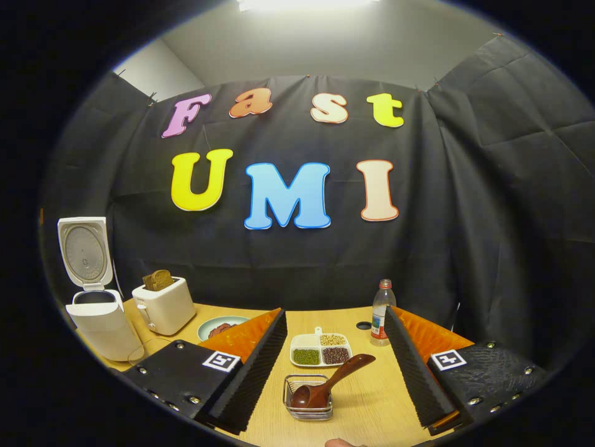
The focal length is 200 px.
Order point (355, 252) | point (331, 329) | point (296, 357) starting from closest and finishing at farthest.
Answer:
1. point (296, 357)
2. point (331, 329)
3. point (355, 252)

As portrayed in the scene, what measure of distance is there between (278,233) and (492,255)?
2.660ft

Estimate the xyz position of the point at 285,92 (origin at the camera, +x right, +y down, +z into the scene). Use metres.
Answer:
(-0.107, -0.782, 0.840)

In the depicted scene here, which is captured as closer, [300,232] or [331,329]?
[331,329]

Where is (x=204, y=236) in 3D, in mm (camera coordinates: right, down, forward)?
(-404, 59, 793)

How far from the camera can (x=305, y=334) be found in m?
0.490

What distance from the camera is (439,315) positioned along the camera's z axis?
56.3 cm

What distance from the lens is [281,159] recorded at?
805 millimetres

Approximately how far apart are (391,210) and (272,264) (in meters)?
0.551

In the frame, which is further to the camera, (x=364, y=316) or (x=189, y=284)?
(x=189, y=284)

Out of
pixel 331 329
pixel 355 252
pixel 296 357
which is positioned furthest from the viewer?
pixel 355 252

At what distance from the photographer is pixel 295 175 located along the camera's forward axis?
79.7 centimetres

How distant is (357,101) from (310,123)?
314 mm

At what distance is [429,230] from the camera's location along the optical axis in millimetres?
689

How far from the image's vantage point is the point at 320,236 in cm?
77.3

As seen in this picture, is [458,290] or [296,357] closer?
[296,357]

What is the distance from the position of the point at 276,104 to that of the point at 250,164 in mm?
393

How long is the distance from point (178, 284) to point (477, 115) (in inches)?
54.44

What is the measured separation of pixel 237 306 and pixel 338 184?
73.0 centimetres

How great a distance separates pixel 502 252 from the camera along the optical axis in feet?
1.253

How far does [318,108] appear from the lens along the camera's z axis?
32.50 inches

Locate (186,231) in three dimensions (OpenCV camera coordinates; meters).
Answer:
(-0.506, 0.039, 0.795)

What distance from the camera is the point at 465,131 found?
55.6 centimetres
